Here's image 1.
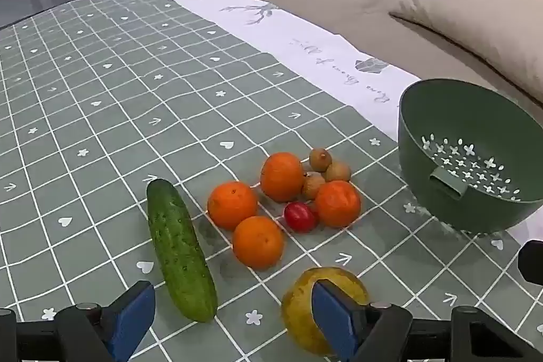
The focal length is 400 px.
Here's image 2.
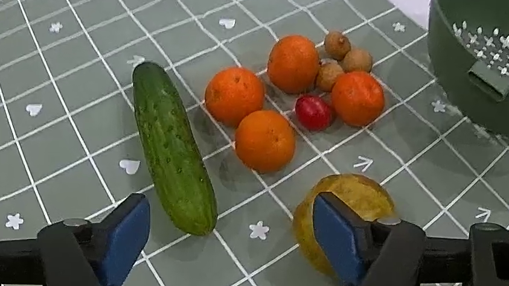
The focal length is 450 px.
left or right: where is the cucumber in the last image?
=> left
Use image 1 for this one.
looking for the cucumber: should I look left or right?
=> left
